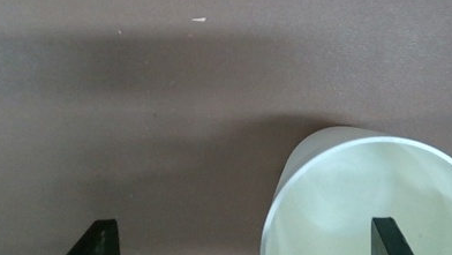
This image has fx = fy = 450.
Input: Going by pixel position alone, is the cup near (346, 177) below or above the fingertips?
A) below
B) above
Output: B
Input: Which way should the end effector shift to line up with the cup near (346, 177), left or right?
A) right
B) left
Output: A
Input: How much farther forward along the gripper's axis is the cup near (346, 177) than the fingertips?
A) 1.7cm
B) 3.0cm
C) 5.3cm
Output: C
